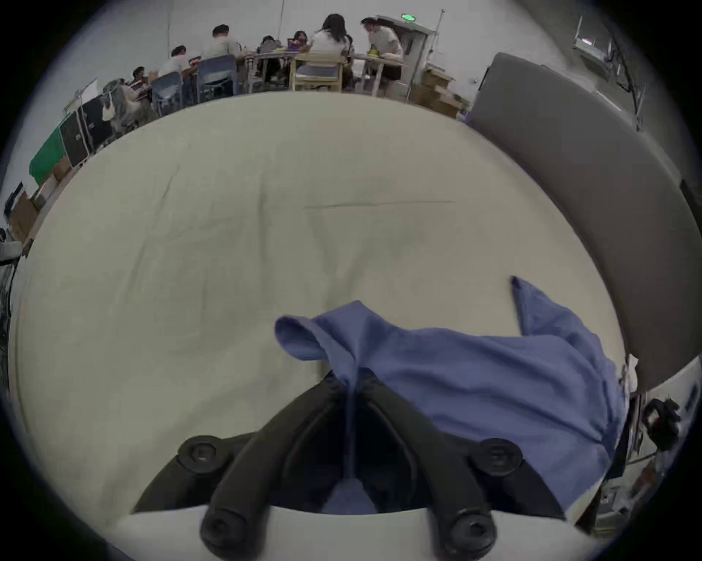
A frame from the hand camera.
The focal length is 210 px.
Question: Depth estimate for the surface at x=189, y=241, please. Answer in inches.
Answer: 6.4 inches

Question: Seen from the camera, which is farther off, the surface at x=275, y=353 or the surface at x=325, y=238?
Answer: the surface at x=325, y=238

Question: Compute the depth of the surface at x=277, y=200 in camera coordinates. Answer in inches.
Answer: 8.1 inches

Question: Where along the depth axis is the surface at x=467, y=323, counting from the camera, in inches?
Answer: 6.6 inches

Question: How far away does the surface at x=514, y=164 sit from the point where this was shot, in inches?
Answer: 21.9 inches

